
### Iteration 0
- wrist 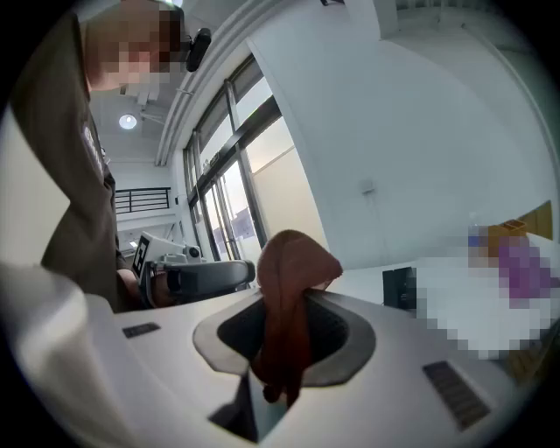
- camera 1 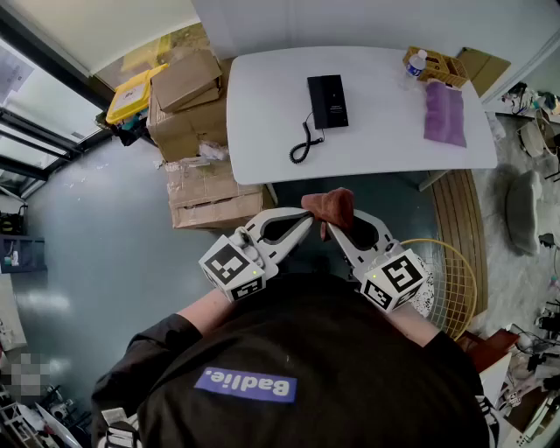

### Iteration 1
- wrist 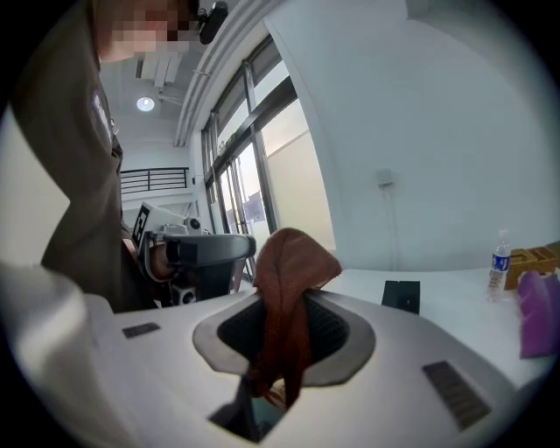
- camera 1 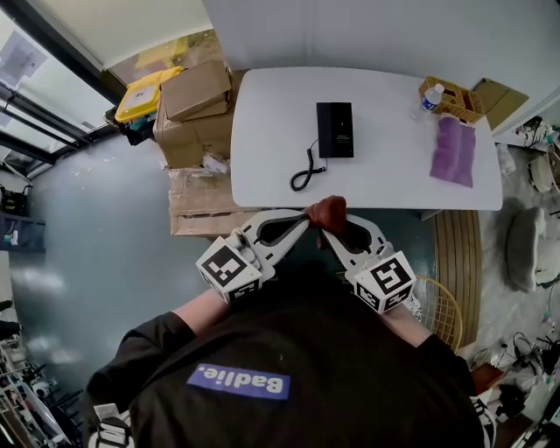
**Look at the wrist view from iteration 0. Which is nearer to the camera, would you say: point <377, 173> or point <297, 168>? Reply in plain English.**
Point <377, 173>.

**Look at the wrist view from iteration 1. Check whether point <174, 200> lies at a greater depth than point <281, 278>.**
Yes.

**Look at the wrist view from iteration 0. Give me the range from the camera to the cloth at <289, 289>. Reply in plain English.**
I'd say 3.6 inches.

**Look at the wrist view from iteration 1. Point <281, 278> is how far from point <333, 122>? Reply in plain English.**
About 39.1 inches apart.

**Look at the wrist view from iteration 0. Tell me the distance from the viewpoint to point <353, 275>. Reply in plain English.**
Looks like 27.6 inches.

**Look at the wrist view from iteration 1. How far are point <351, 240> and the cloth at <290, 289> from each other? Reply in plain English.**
Straight line: 31.4 inches.

